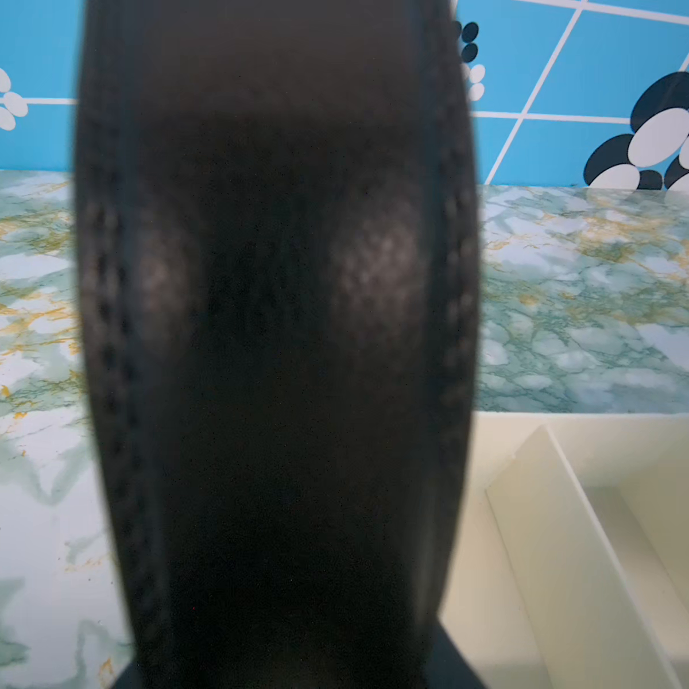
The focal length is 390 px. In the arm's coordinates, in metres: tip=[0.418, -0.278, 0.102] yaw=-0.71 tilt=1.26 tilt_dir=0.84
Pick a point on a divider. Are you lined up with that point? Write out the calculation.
Divider: pixel (599, 647)
Spot straight below the gripper: (272, 625)
Offset right in the image ~ 0.110 m
Offset up in the image ~ -0.011 m
Image right, in the arm's axes = (cos(yaw), sin(yaw)) = (cos(-0.71), sin(-0.71)) = (0.758, -0.652)
Image up, in the arm's axes = (-sin(yaw), cos(yaw)) = (0.652, 0.758)
Move = offset right * image right + offset up * image up = 0.110 * (0.758, -0.652) + (-0.011) * (0.652, 0.758) = (0.076, -0.080) m
Target = tip + move = (0.418, -0.278) + (0.076, -0.080) = (0.494, -0.358) m
Length of the move = sqrt(0.076**2 + (-0.080)**2) = 0.110 m
Lined up (within 0.02 m)? 0.110 >= 0.02, so no
